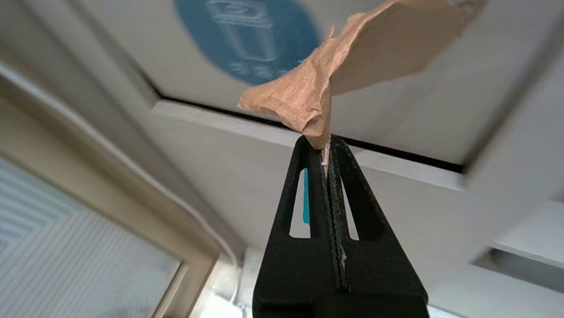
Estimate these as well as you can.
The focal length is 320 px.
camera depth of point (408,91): 18.1 centimeters
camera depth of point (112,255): 52.4 centimeters
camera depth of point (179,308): 72.3 centimeters
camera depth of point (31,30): 26.1 centimeters
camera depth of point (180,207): 51.1 centimeters
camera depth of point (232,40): 19.4 centimeters
